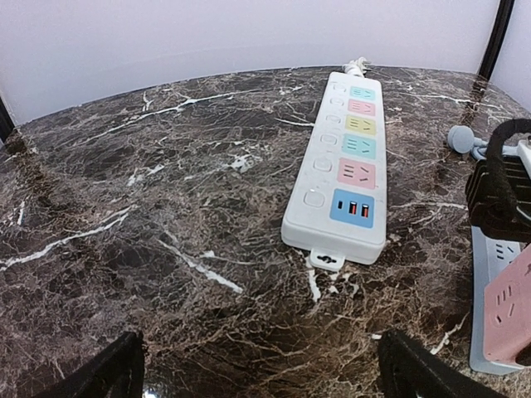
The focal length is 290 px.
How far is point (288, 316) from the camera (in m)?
0.186
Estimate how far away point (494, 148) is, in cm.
8.5
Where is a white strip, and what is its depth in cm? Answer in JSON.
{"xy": [340, 174], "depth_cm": 23.8}
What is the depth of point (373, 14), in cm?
44.9
